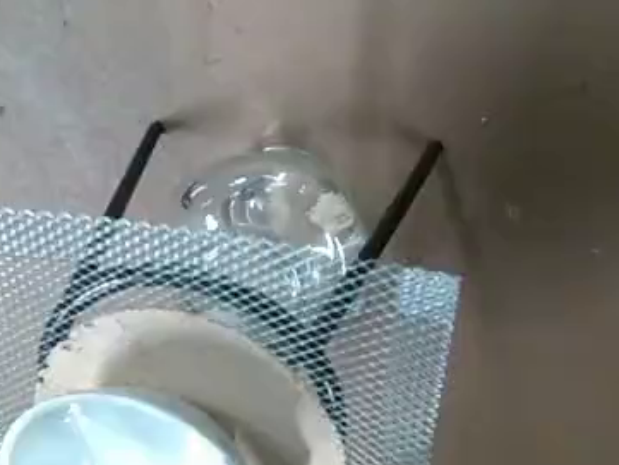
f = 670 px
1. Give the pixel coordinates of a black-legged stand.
column 400, row 199
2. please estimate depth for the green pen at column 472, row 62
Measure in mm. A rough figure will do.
I can't see the green pen here.
